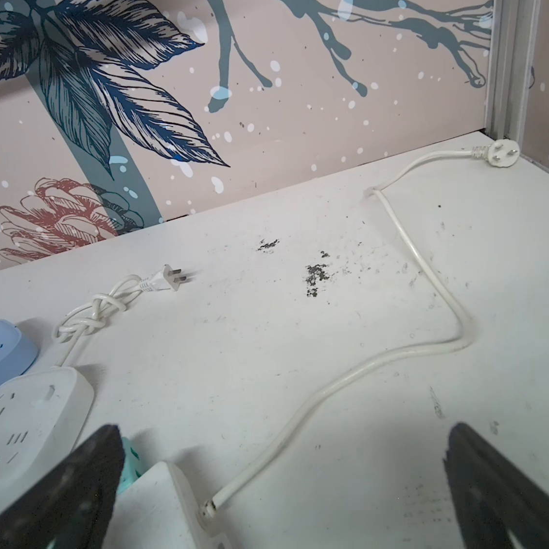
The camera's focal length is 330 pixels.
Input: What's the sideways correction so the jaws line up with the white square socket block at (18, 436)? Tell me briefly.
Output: 20.4 cm left, approximately.
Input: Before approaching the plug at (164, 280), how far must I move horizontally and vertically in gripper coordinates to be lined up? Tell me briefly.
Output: Move the gripper 13.4 cm left and 10.9 cm down.
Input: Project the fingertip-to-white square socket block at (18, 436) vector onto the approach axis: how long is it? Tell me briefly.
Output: Estimated 10.7 cm.
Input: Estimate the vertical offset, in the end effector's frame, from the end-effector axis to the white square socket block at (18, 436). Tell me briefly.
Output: The gripper should go 14.6 cm down.
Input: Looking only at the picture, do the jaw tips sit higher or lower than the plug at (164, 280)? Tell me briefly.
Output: The jaw tips are lower in the picture.
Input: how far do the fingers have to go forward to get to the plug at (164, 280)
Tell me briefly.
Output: 26.3 cm more.
